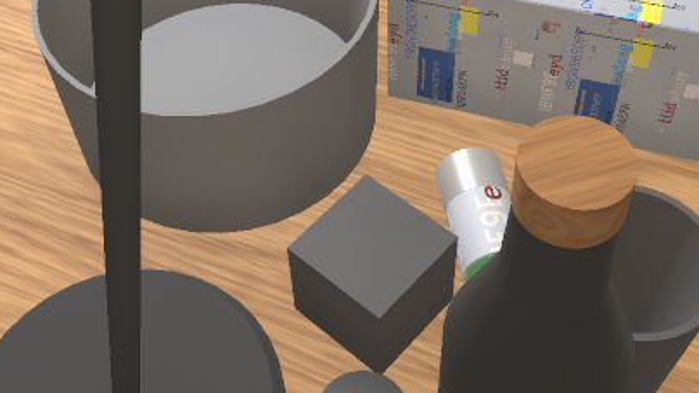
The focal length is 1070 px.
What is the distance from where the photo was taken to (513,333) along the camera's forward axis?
1.026 feet

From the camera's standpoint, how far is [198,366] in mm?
477

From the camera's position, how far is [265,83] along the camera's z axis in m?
0.592

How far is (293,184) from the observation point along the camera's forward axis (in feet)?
1.714

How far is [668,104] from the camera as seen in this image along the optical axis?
530mm

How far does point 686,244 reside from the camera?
0.416 m

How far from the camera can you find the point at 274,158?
19.62 inches
